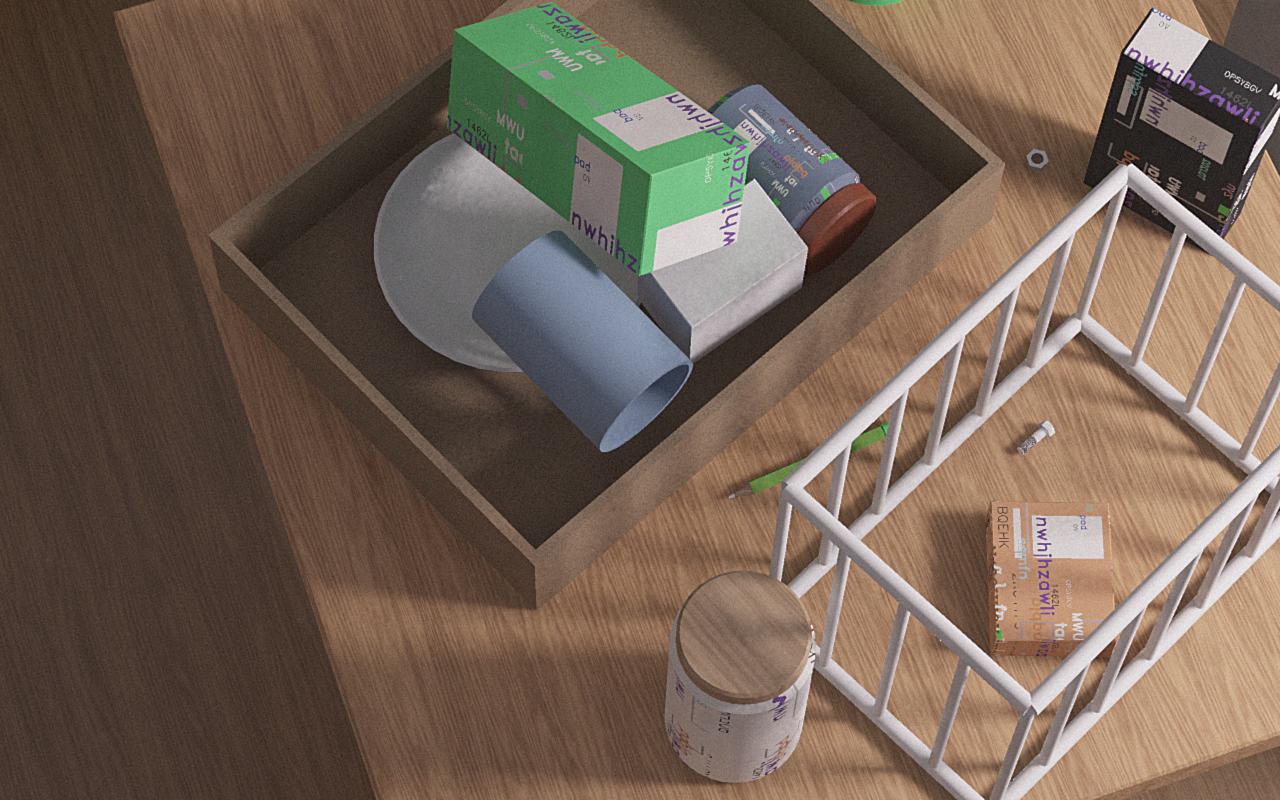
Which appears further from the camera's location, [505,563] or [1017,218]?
[1017,218]

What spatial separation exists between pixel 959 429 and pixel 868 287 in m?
0.11

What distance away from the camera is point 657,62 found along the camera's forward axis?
2172mm

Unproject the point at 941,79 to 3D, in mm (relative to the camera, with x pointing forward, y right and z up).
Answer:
(2173, 200, 212)

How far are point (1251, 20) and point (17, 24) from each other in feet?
3.52

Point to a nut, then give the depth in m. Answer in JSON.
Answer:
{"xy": [1036, 155], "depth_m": 2.146}

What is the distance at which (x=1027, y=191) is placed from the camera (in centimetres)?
213.9

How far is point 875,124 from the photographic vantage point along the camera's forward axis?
2.15m

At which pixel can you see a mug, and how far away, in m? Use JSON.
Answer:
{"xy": [581, 340], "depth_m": 1.931}

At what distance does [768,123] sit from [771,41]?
0.416ft

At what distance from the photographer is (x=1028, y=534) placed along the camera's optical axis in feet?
6.59

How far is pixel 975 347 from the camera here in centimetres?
209.2

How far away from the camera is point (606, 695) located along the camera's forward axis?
1990 mm

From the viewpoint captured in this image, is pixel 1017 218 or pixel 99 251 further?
pixel 99 251

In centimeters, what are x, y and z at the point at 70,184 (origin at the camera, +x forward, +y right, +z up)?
(282.9, -49.1, 18.6)

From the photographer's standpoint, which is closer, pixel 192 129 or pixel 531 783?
pixel 531 783

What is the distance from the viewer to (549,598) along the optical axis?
6.605ft

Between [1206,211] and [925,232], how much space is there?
18.6 centimetres

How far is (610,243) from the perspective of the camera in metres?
1.96
